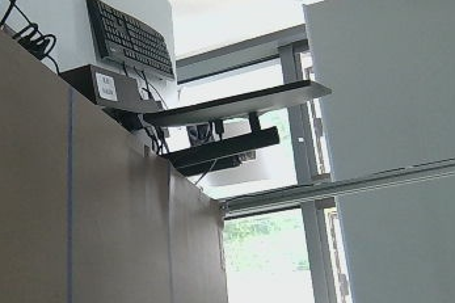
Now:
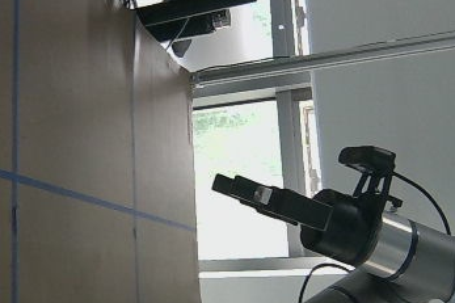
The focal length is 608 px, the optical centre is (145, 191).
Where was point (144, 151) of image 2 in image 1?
[181, 286]
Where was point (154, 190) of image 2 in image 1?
out of view
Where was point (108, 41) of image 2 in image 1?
[146, 191]
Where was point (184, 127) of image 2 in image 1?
[216, 256]
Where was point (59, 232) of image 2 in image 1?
out of view
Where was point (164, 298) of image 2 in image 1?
out of view
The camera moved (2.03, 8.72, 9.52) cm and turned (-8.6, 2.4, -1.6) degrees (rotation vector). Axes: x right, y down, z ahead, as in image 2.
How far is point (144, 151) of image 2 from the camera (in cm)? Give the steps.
Same point in image 1: (181, 286)
Lens distortion: small
Corrected for the turn = (181, 286) rotated by (8.6, -2.4, 1.6) degrees = (154, 195)
Parallax in y = 195 - 151 = 44 px
Pixels from centre = 195 - 191 = 4 px
Depth = (focal length · move down - pixels from centre · move ahead) / parallax = (608 · 8.72 - 4 · 9.52) / 44 = (5301.76 - 38.08) / 44 = 5263.68 / 44 = 119.6 cm
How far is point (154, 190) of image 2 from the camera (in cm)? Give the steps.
Same point in image 1: out of view, so can't triangulate
Depth by eye ≈ 124.4 cm
